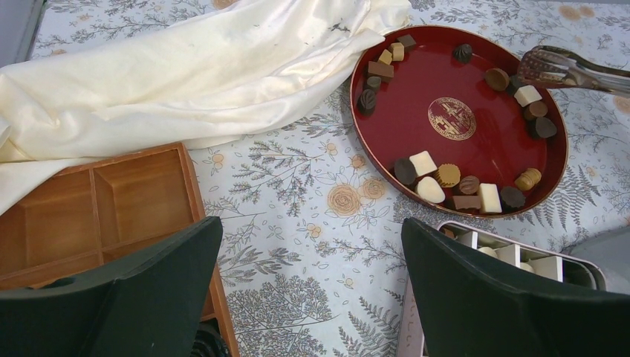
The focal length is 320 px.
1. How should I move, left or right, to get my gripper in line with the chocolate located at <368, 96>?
Right, that's it.
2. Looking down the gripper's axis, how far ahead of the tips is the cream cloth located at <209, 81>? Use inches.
Around 10.1 in to go.
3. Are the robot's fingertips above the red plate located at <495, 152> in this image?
No.
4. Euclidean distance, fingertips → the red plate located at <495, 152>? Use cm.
37.5 cm away.
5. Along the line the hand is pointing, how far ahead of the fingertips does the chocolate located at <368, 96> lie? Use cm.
Approximately 27.5 cm.
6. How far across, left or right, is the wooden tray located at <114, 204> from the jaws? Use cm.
Just about 21.4 cm to the left.
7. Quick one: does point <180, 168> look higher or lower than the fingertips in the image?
Point <180, 168> is higher in the image.
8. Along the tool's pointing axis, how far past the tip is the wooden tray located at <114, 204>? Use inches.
4.6 in more.
